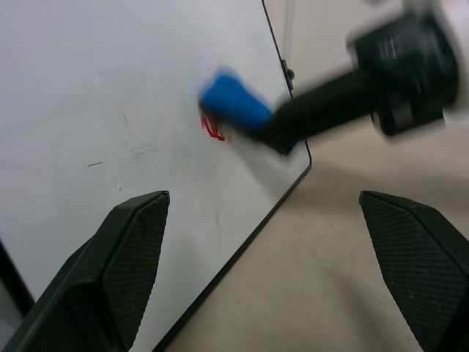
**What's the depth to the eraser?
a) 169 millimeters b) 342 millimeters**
a)

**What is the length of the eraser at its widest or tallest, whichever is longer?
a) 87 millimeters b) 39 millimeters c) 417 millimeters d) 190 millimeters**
b)

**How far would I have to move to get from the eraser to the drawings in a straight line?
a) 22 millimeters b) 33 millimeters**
a)

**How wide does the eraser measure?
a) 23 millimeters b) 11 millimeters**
a)

